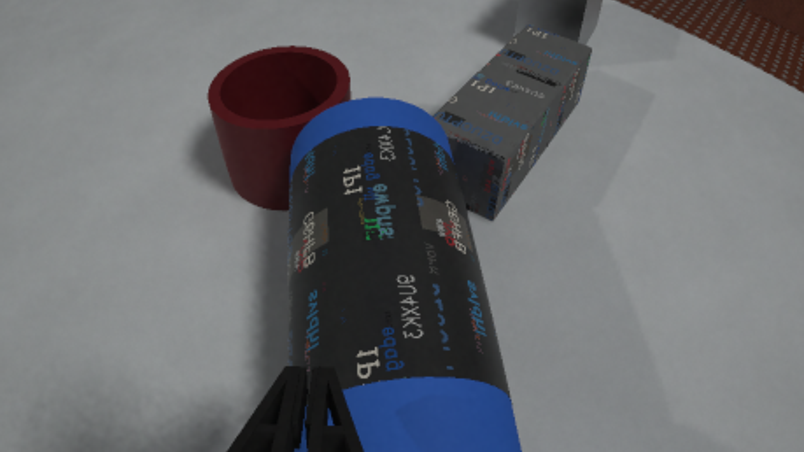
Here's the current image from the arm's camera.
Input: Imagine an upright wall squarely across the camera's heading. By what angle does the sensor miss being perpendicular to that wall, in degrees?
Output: 41 degrees
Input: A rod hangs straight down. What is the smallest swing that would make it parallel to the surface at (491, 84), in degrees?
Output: 90 degrees
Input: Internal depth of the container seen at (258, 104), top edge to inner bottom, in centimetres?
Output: 3.5 centimeters
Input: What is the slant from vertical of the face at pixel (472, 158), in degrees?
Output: 1 degree
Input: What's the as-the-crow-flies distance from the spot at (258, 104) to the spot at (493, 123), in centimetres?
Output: 10.2 centimeters
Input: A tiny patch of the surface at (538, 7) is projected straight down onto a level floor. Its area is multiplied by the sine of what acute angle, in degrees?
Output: 0 degrees
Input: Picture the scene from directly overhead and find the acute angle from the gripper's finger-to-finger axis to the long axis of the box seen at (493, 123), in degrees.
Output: 54 degrees
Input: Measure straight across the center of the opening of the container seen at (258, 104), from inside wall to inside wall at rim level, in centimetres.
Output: 4.6 centimeters
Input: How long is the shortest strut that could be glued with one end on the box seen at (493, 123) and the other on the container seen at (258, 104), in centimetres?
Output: 2.9 centimeters
